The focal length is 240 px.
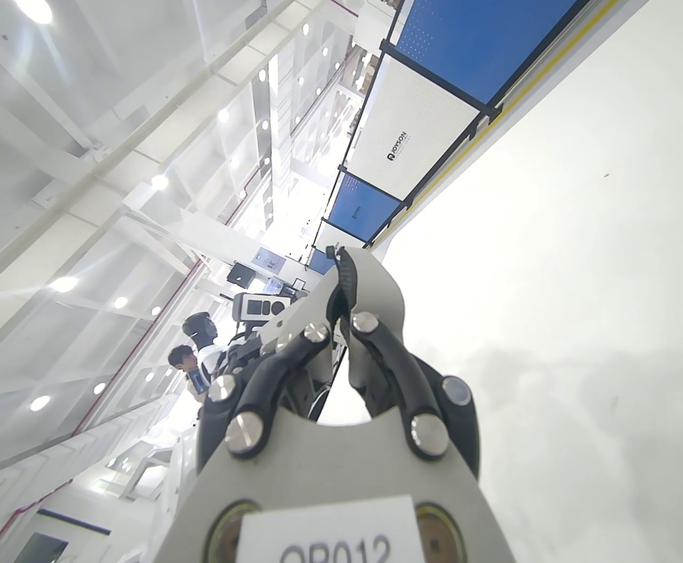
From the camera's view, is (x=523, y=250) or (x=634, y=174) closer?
(x=634, y=174)

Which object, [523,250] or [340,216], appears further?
[340,216]

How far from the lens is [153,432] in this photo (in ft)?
15.05

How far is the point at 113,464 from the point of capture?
408.3 centimetres

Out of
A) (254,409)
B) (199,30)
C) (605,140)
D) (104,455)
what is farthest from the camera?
(104,455)

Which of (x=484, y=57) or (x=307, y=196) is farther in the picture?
(x=307, y=196)

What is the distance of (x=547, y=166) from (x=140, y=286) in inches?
220.88

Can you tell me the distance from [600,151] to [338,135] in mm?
6430

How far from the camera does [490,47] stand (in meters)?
1.45

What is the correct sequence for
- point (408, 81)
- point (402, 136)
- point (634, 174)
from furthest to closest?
point (402, 136) → point (408, 81) → point (634, 174)

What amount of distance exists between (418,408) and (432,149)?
8.312 ft

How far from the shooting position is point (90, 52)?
2446mm

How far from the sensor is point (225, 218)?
5.04 metres

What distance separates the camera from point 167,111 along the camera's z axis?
3.26m

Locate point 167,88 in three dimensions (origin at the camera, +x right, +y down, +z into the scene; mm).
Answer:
(-2629, -2416, 3272)

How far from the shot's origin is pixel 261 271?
13.527ft

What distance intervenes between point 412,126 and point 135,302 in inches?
206.78

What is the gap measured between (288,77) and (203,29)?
1.49 m

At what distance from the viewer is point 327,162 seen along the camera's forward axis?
18.889 ft

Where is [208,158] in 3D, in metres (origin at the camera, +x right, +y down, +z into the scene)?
(-2.543, -1.790, 4.024)

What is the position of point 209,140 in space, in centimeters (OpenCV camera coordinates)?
(-243.6, -201.6, 387.0)

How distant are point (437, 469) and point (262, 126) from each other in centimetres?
580.5

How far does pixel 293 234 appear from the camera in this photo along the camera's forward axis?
220.80 inches
